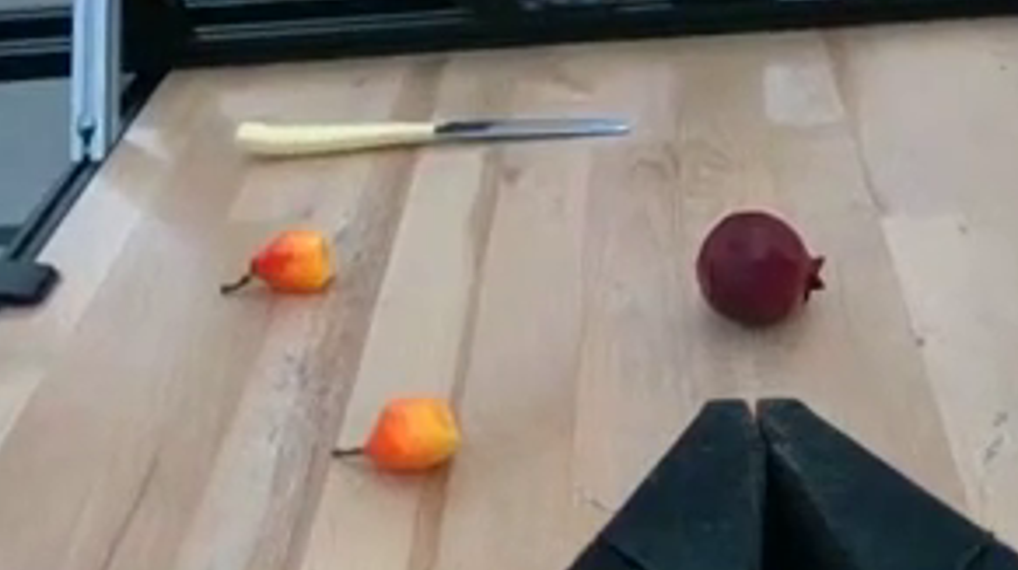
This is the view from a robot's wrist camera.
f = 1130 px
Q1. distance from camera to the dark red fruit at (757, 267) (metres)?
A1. 0.463

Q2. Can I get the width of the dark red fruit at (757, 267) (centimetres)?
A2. 4.6

